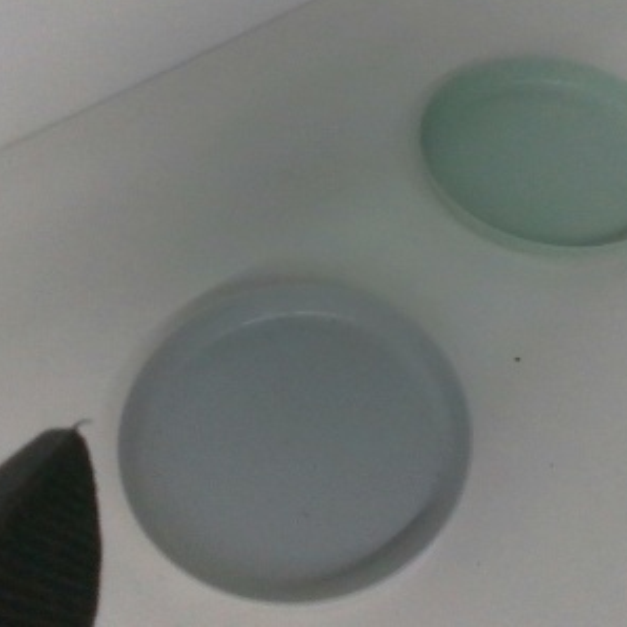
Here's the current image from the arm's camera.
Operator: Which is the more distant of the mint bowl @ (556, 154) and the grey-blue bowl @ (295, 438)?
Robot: the mint bowl
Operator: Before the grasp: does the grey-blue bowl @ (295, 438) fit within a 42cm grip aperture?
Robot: yes
